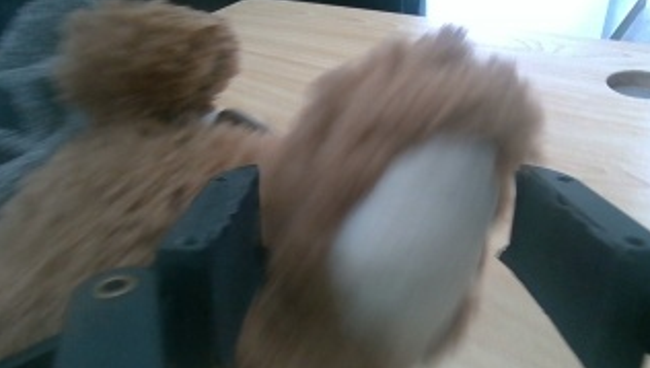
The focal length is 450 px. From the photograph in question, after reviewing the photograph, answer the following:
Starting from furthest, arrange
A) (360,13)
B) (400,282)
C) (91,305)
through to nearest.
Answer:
(360,13), (400,282), (91,305)

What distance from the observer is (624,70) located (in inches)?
14.46

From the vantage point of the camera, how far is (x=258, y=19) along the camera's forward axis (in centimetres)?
60.6

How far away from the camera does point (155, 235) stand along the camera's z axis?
0.12 m

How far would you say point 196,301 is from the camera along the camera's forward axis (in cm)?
7.1

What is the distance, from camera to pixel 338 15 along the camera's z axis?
573 mm

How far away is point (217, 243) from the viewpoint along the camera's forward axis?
2.85 inches

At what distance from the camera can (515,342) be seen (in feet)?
0.65

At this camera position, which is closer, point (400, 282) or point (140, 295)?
point (140, 295)

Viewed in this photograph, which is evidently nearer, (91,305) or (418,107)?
(91,305)

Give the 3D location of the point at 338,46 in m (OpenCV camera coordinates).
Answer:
(0.015, -0.154, 0.493)

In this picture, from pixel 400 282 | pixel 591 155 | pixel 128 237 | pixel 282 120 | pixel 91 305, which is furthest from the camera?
pixel 282 120

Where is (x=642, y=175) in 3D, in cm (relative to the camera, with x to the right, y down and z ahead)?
(19.7, -0.5, 26.6)

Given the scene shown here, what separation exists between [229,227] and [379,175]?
0.03m

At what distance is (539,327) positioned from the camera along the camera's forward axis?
0.20 meters

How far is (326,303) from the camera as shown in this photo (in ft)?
0.30

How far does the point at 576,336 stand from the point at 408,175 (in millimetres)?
42

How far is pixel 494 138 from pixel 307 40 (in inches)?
18.18

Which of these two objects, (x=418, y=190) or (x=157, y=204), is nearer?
(x=418, y=190)

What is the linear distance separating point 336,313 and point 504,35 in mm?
449

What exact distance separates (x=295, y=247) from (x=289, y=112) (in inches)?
12.10

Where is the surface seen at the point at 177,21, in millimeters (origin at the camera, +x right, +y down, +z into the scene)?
(-50, -56, 154)

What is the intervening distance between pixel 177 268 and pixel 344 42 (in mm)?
463
